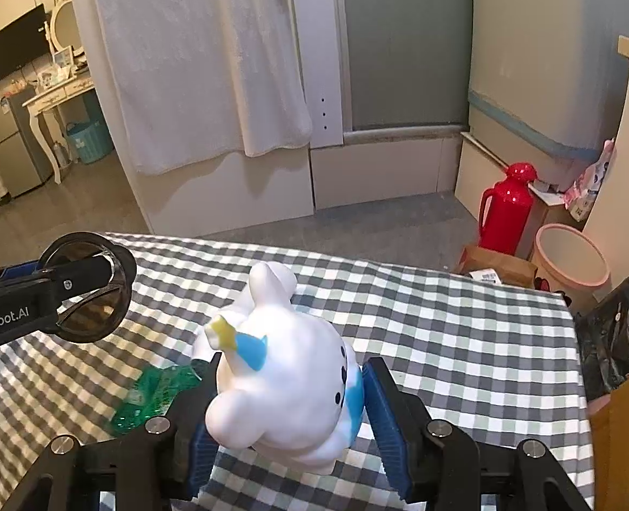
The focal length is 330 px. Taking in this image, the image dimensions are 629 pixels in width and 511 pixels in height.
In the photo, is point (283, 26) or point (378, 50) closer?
point (283, 26)

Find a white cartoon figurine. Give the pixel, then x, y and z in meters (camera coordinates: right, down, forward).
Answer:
(286,379), at (-0.007, 0.031, 0.079)

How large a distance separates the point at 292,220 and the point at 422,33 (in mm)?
819

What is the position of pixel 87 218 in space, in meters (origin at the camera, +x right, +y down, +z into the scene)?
(-1.189, -0.217, 1.465)

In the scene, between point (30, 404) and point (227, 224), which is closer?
point (30, 404)

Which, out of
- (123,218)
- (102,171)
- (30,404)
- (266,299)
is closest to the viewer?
(266,299)

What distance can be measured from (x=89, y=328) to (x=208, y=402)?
0.117m

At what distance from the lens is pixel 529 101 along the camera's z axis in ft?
2.324

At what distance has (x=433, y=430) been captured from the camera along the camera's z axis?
70 mm

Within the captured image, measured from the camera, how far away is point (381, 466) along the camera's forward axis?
159mm

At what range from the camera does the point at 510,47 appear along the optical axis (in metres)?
0.696

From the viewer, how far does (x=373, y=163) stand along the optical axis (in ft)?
3.828

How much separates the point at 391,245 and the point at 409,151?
1.211ft

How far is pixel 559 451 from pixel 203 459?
20.9cm

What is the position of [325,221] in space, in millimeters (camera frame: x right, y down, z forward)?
(38, -120, 1197)

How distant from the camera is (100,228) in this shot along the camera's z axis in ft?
4.484

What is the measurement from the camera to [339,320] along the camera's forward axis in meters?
0.236

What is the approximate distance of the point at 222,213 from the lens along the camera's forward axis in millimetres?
1155
